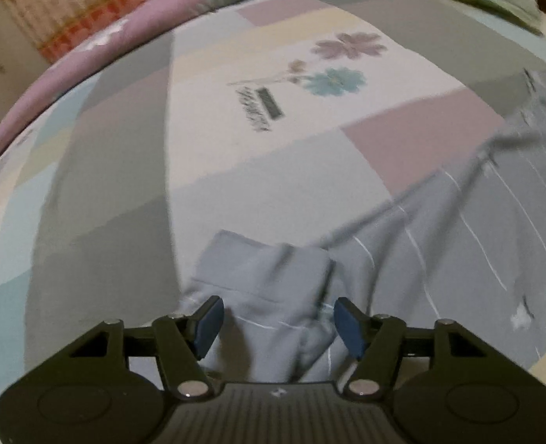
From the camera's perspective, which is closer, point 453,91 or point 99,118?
point 453,91

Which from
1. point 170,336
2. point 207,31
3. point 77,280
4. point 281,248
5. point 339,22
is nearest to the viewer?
point 170,336

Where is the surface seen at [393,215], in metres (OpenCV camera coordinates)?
(0.083, -0.005, 0.189)

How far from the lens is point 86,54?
0.639 meters

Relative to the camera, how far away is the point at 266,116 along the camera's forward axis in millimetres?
298

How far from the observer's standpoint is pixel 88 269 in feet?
0.815

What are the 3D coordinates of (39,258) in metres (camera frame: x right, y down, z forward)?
(-0.306, 0.044, 0.287)

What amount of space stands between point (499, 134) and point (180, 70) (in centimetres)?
48.0

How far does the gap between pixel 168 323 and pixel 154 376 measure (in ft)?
0.348

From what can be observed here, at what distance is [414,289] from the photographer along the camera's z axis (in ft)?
0.532

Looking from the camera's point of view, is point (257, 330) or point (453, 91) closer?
point (257, 330)

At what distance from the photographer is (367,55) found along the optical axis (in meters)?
0.330

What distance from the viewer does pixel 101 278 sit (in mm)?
237

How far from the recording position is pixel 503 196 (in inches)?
6.81

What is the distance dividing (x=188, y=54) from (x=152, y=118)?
21.1 cm

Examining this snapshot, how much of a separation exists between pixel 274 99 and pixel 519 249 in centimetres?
28.6

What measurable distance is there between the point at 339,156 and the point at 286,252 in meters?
0.103

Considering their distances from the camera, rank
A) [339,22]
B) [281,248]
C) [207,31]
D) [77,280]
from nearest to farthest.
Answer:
[281,248], [77,280], [339,22], [207,31]

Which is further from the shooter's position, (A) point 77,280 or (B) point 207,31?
(B) point 207,31

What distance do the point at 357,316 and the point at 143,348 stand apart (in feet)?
0.286

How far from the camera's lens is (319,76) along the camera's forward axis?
32.4 centimetres

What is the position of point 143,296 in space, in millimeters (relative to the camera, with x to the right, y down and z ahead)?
(-105, 59, 214)

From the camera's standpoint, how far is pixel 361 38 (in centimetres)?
36.2
